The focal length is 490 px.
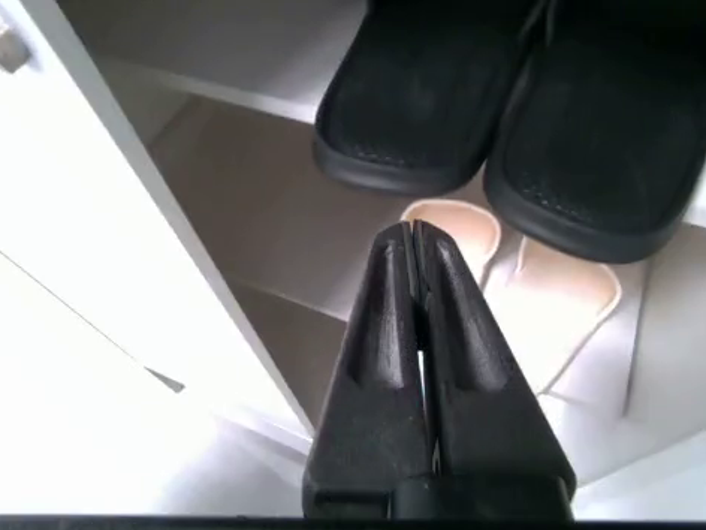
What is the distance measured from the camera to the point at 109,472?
0.682m

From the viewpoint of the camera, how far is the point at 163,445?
69.8 centimetres

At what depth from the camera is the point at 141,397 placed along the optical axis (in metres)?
0.744

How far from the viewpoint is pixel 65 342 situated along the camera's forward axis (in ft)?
2.632

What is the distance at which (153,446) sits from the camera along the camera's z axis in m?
0.696

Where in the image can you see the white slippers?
(545,289)

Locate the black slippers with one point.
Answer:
[530, 87]

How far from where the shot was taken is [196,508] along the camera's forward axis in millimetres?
651
